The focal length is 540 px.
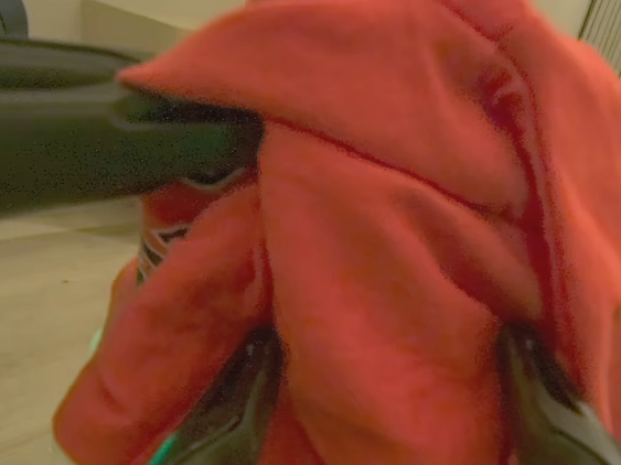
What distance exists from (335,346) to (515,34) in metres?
0.060

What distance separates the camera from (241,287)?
0.105 m

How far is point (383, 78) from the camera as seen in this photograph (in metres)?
0.089

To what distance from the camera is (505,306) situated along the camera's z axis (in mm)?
93

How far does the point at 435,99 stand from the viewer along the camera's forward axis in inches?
3.51

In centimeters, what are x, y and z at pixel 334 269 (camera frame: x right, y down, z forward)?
(0.4, 0.6, 9.0)

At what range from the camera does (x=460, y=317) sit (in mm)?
91

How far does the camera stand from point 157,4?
1.496m

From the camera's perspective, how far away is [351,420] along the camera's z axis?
8.9 cm

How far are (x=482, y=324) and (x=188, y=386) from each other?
53 millimetres

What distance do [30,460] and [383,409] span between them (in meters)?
0.816

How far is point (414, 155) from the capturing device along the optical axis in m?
0.089

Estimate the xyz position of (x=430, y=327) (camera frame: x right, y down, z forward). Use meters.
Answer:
(0.020, 0.016, 0.091)

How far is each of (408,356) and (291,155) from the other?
0.039 m

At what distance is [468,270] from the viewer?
92 millimetres

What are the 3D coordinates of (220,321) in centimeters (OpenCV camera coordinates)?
(-1.6, 1.6, 10.3)

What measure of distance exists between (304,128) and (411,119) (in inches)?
0.71

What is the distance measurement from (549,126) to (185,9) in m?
1.616
